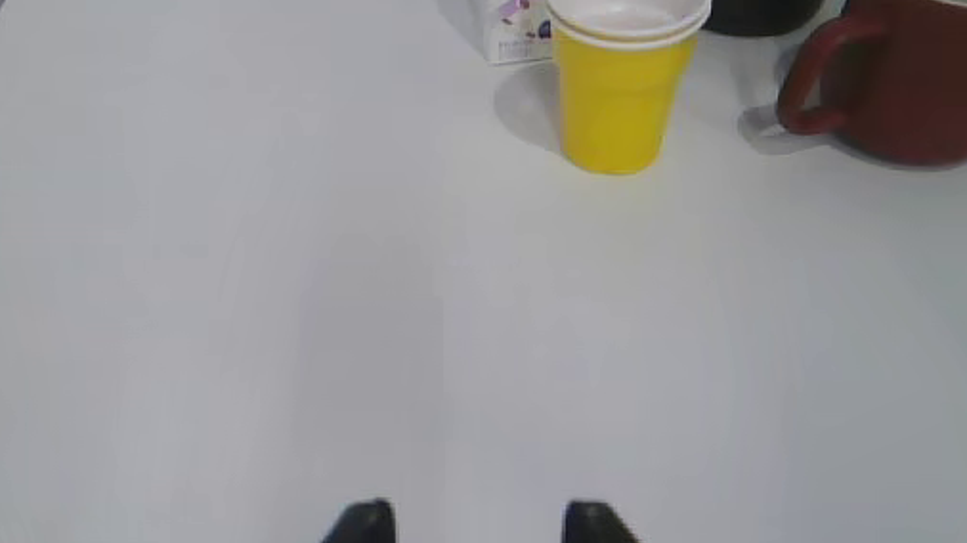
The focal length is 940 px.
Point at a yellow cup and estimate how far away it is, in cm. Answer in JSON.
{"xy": [629, 6], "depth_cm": 43.7}
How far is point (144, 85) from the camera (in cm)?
50.6
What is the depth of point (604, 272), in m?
0.40
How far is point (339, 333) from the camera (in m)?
0.38
